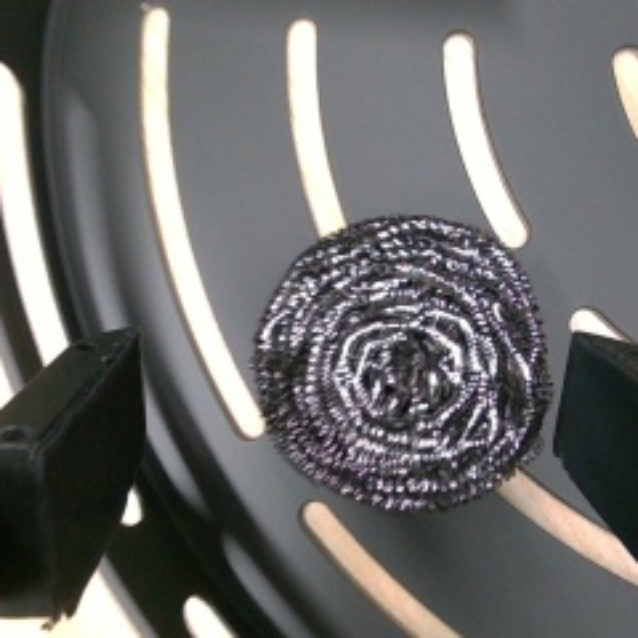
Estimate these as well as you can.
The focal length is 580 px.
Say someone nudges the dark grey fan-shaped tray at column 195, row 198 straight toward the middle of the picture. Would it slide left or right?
Right
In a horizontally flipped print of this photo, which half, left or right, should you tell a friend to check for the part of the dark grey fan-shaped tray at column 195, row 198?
Right
